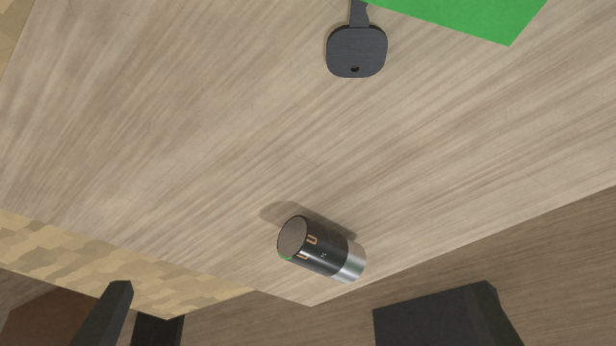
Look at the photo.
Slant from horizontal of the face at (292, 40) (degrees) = 0
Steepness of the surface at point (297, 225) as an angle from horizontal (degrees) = 90
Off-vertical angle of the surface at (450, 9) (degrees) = 90
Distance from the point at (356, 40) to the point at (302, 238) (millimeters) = 147
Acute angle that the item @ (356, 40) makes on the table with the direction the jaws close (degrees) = 89
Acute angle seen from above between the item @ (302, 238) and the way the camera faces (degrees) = 46
